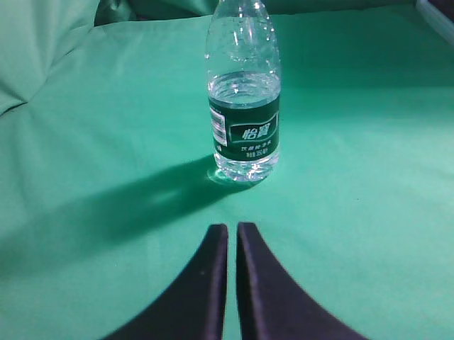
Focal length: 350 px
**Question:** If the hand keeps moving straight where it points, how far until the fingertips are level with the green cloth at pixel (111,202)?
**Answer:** About 17.6 cm, forward only.

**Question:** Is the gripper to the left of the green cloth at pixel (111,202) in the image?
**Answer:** No.

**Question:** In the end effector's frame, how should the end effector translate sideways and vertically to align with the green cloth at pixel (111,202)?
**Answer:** It's 10.7 cm left and 7.6 cm down.

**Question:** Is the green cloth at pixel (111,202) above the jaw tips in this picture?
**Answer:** Yes.

